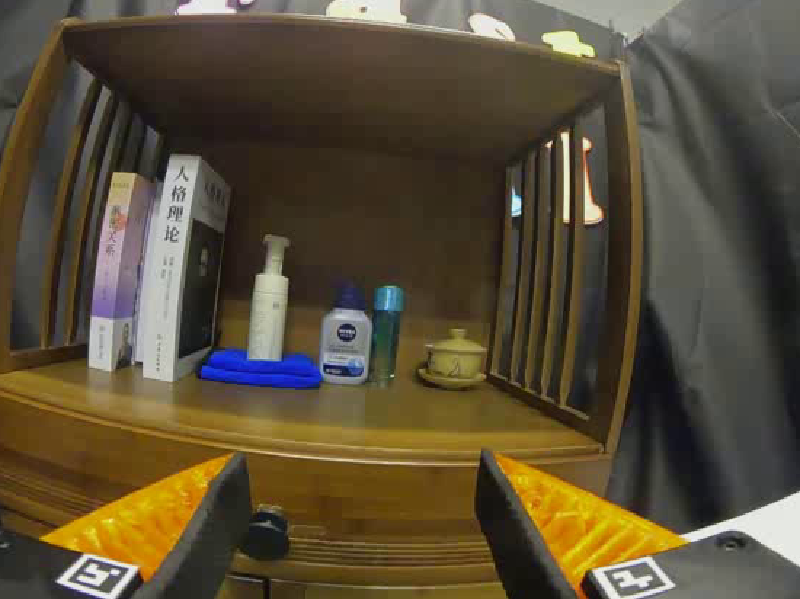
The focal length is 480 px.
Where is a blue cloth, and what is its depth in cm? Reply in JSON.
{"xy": [261, 368], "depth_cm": 50.6}
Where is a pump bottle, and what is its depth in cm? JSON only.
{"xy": [269, 300], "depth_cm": 56.9}
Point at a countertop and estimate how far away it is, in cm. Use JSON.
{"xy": [307, 420], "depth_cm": 38.2}
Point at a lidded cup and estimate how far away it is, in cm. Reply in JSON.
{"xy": [454, 358], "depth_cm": 58.3}
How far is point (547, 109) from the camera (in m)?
0.49
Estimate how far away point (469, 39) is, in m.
0.37
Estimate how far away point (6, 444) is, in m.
0.28
